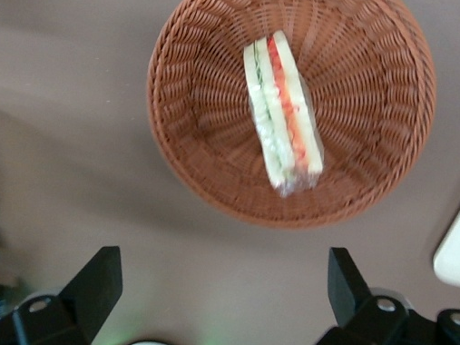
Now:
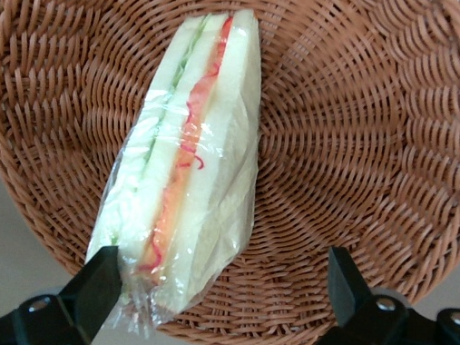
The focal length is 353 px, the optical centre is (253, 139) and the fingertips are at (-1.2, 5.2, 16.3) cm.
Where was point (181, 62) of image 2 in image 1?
[257, 69]
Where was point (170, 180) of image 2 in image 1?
[287, 121]
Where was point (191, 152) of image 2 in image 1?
[290, 105]
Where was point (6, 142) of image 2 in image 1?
[170, 146]
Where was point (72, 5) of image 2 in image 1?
[181, 64]
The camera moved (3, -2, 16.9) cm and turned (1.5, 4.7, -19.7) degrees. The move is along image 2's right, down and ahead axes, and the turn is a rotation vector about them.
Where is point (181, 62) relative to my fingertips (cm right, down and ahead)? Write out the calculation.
Match in image 1: (257, 69)
Lens distortion: small
Without the rotation = (257, 69) rotated by (-1.5, -4.7, 19.7) degrees = (250, 79)
Disparity in x = 250 - 181 = 69 px
Pixels from centre = 250 - 253 = -3 px
Depth = (focal length * move right - pixels from centre * move ahead) / disparity = (353 * 3 - (-3) * 16.9) / 69 = (1059 - (-50.7)) / 69 = 1109.7 / 69 = 16.1 cm
Right of the camera = (x - centre x) * depth / focal length = (181 - 253) * 16.1 / 353 = -3.3 cm
Down from the camera = (y - centre y) * depth / focal length = (62 - 139) * 16.1 / 353 = -3.5 cm
From the fingertips = (right, down, depth) - fingertips = (-3.3, -3.5, 16.1) - (-1.2, 5.2, 16.3) = (-2.1, -8.7, -0.2) cm
Between the fingers? no
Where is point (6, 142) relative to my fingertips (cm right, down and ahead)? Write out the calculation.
Match in image 1: (170, 146)
Lens distortion: small
Without the rotation = (170, 146) rotated by (-1.5, -4.7, 19.7) degrees = (140, 121)
Disparity in x = 140 - 6 = 134 px
Pixels from centre = 140 - 253 = -113 px
Depth = (focal length * move right - pixels from centre * move ahead) / disparity = (353 * 3 - (-113) * 16.9) / 134 = (1059 - (-1909.7)) / 134 = 2968.7 / 134 = 22.2 cm
Right of the camera ≈ -15.7 cm
Down from the camera ≈ 0.2 cm
From the fingertips = (right, down, depth) - fingertips = (-15.7, 0.2, 22.2) - (-1.2, 5.2, 16.3) = (-14.5, -5.0, 5.9) cm
Between the fingers? no
